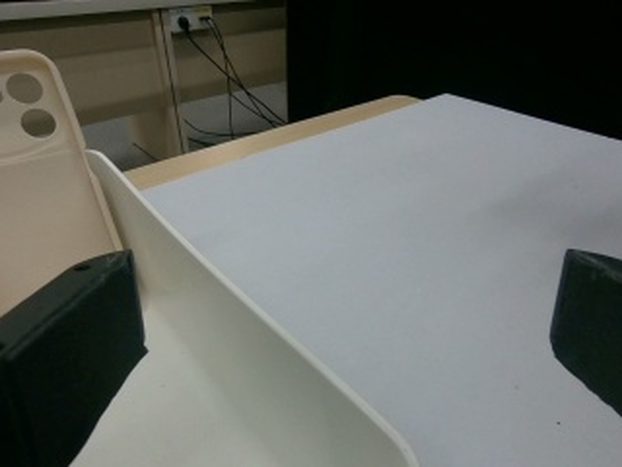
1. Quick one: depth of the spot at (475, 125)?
around 59.5 centimeters
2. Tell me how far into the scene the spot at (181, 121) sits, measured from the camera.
around 167.6 centimeters
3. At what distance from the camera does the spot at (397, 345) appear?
around 26.4 centimeters
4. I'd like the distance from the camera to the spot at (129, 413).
around 21.9 centimeters
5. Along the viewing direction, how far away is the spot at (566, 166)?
around 48.7 centimeters
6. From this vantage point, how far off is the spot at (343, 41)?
around 139.2 centimeters
